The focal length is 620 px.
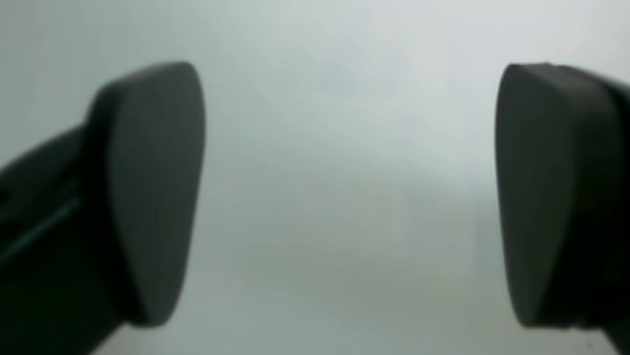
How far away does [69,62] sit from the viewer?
0.901ft

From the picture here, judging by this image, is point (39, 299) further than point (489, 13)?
No

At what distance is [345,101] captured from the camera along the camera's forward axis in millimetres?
242

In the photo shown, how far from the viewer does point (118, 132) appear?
3.42 inches

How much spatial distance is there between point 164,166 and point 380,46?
0.170 metres

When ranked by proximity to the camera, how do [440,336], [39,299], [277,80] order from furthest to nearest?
[277,80] > [440,336] > [39,299]

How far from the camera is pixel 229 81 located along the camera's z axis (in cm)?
25.5

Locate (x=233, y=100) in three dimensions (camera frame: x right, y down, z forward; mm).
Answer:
(-32, -31, 249)

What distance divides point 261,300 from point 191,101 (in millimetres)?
103

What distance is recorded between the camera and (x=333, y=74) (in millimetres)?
250

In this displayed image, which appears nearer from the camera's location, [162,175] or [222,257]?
[162,175]

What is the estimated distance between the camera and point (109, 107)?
88 millimetres

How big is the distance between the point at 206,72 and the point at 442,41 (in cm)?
10.0

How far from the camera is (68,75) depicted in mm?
270

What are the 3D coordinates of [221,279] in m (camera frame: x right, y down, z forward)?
(-0.030, 0.033, 0.207)

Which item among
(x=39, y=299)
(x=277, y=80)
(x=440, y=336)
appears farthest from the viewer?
(x=277, y=80)

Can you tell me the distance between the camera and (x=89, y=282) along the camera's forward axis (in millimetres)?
87

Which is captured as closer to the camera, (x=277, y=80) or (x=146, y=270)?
(x=146, y=270)

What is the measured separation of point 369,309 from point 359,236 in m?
0.026

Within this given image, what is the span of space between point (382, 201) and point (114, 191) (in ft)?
0.456

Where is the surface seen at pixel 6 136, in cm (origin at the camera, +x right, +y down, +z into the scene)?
(-12.2, -1.7, 25.5)

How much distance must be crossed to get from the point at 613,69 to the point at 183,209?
0.195 m

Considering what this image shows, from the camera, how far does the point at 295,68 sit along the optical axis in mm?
254
